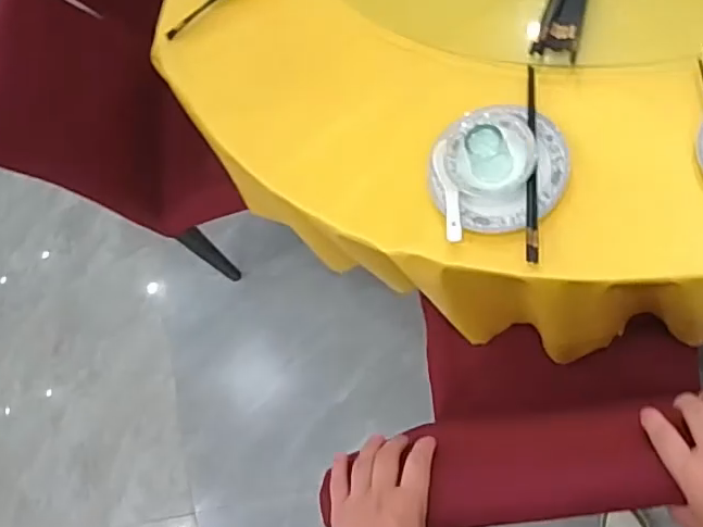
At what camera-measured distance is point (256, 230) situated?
6.137 feet

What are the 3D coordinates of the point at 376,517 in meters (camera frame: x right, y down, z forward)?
(0.016, 0.206, 0.521)

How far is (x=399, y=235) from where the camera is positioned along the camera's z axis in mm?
842

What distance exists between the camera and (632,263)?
715 mm

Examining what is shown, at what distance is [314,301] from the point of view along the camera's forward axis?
69.37 inches

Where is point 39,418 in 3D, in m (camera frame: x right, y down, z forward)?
(-1.101, 0.468, 2.094)

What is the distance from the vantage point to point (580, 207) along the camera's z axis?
2.481 ft

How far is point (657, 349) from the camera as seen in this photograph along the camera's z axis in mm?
935

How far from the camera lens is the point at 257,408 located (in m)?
1.752

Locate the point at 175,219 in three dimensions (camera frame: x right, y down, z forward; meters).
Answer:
(-0.417, -0.111, 1.543)

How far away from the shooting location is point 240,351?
182.0 centimetres

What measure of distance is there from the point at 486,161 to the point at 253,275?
3.878 ft

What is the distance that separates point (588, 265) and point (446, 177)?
0.659 feet

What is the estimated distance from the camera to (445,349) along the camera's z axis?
1.080m
